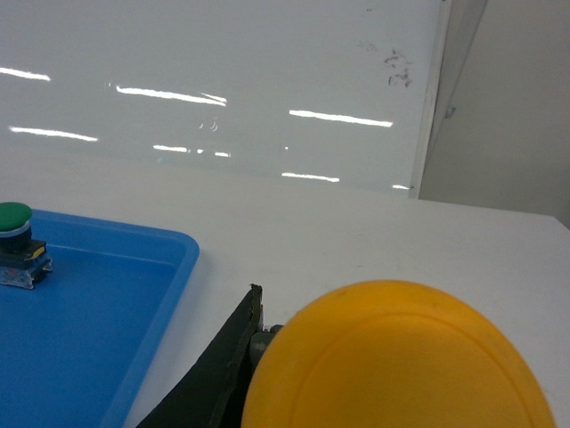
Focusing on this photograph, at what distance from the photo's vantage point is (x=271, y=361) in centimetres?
6.9

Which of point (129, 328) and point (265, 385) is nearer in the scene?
point (265, 385)

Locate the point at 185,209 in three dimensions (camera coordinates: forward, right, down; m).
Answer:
(0.493, -0.146, -0.017)

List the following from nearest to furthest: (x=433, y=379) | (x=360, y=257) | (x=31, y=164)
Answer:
(x=433, y=379) → (x=360, y=257) → (x=31, y=164)

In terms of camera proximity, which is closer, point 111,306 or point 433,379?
point 433,379

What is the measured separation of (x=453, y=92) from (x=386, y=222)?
26.1 cm

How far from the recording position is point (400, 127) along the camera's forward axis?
2.020ft

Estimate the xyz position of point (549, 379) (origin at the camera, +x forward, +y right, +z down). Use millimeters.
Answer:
(346, 249, 152)

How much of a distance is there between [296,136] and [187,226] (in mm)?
253

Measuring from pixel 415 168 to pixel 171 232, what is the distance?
433mm

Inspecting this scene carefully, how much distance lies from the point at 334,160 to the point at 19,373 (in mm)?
497

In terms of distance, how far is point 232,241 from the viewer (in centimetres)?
44.9

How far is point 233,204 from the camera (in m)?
0.523

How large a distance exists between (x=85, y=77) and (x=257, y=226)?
15.11 inches

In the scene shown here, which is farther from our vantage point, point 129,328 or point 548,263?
point 548,263

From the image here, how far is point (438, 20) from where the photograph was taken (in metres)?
0.594

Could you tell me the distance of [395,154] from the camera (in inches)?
24.48

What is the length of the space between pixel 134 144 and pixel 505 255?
1.981 ft

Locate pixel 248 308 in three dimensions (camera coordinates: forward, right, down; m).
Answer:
(0.092, -0.011, 0.022)

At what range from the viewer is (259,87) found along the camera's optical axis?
59.1 centimetres

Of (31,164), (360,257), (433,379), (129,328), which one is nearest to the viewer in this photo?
(433,379)

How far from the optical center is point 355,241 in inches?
19.27

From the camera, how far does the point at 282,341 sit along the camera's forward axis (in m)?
0.071
